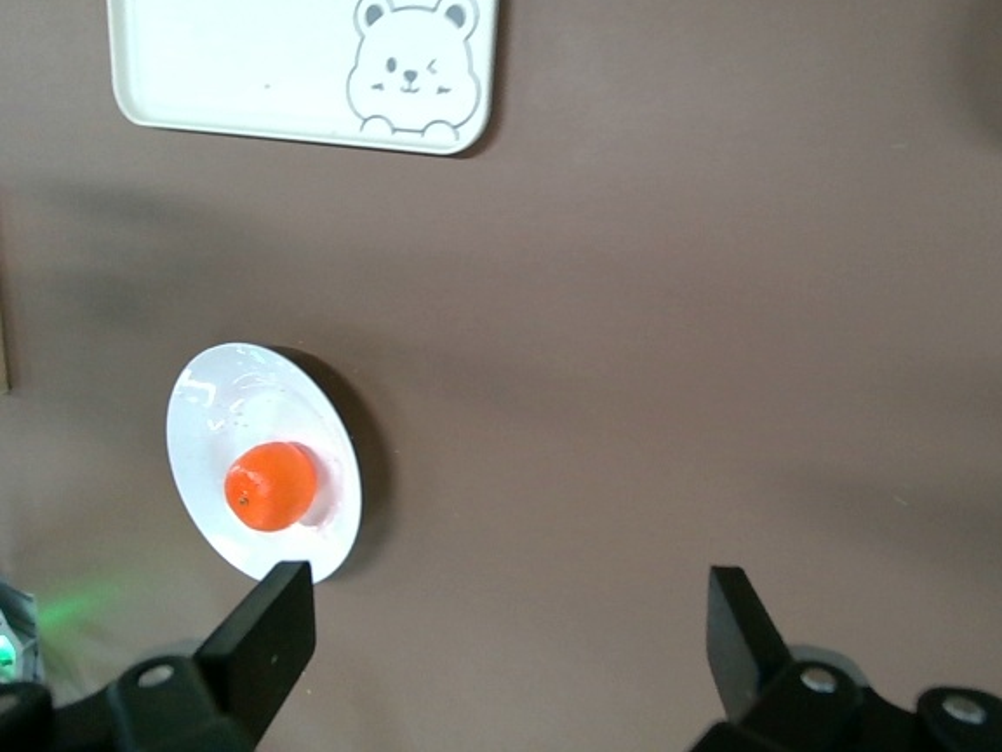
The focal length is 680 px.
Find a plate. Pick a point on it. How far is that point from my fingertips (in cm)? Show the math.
Where the fingertips would meet: at (517, 582), depth ≈ 16.4 cm
Plate: at (240, 396), depth ≈ 61.1 cm
Forward = object depth - fingertip depth = 61.1 - 16.4 = 44.7 cm
Right of the fingertips ≈ -28.1 cm
Down from the fingertips ≈ -0.6 cm
Straight-line distance = √(forward² + right² + down²) = √(44.7² + (-28.1)² + (-0.6)²) = 52.8 cm
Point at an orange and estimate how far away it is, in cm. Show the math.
Location: (272, 481)
Opposite edges: (225, 486), (315, 486)
Apparent size = 315 - 225 = 90 px
True size ≈ 7.2 cm
Depth = focal length · true size / apparent size = 680 · 7.2 / 90 = 54.4 cm
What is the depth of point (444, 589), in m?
0.57
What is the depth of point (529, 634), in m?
0.55
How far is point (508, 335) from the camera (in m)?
0.50
